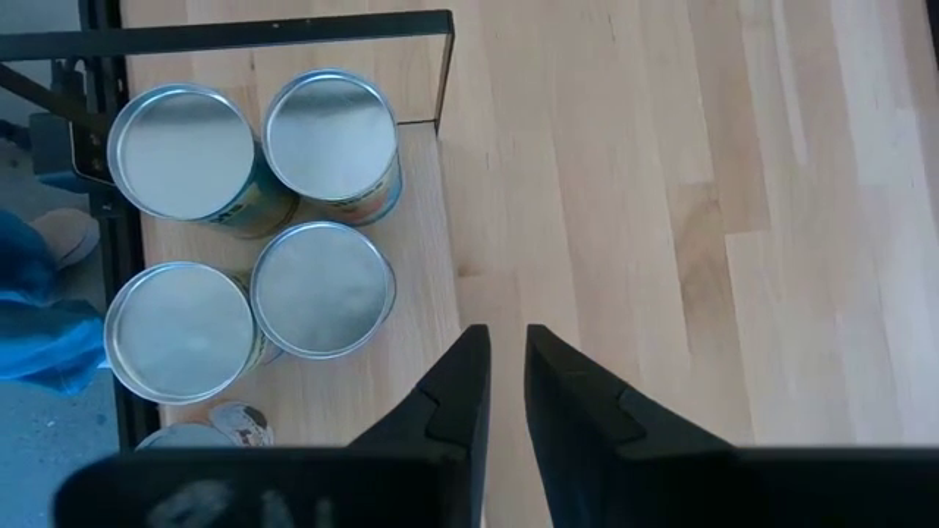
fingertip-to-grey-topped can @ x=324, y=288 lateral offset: Left: 0.08 m
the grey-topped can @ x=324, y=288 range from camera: 0.24 m
